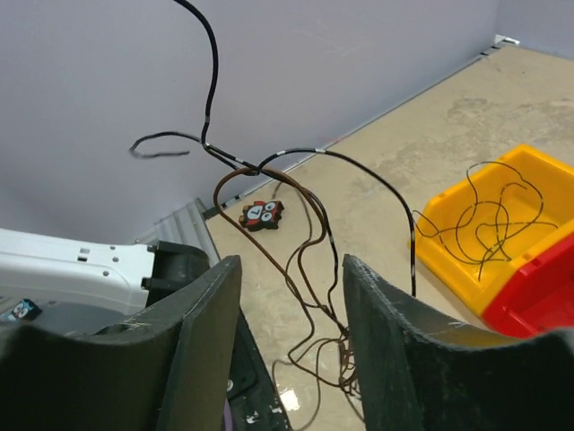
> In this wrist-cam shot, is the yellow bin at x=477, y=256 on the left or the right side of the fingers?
Right.
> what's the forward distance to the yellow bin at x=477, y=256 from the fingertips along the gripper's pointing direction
Around 15.8 centimeters.
